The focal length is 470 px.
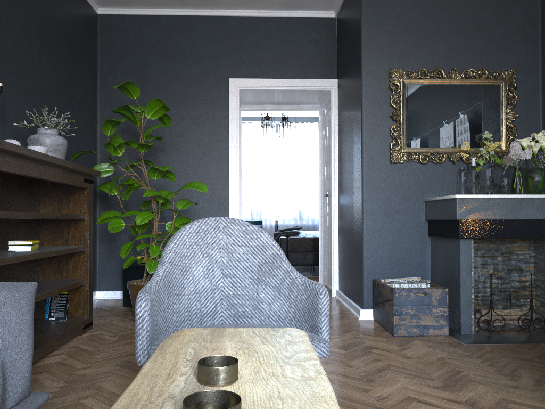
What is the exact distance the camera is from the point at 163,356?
2.85 feet

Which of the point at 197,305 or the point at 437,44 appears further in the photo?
the point at 437,44

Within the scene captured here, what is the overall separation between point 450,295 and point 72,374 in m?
2.56

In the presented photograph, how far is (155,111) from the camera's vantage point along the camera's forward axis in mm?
3759

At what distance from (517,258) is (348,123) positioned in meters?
1.84

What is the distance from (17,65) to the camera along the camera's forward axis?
3.24 m

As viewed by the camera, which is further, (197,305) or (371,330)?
(371,330)

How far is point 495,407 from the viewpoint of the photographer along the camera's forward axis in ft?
6.57

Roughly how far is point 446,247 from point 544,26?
6.69 feet

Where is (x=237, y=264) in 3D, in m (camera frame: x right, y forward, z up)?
(-0.13, 1.82, -0.20)

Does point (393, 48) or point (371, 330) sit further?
point (393, 48)

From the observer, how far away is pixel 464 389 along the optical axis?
2.22 meters

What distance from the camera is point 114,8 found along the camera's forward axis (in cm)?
489

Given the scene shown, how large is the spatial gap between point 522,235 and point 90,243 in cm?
308

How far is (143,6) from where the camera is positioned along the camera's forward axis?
4.84 metres

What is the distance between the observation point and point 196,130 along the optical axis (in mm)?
4920

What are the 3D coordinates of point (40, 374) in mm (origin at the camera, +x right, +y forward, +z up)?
(-1202, 2448, -843)

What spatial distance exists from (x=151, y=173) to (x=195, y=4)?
6.82 feet

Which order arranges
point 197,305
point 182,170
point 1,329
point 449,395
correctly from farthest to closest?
point 182,170 > point 449,395 > point 197,305 > point 1,329

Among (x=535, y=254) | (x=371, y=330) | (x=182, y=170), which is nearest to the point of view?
(x=371, y=330)

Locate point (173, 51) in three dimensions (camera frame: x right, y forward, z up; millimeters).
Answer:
(-1031, 4928, 1671)

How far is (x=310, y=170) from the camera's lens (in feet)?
31.1

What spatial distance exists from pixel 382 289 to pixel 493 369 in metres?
1.09
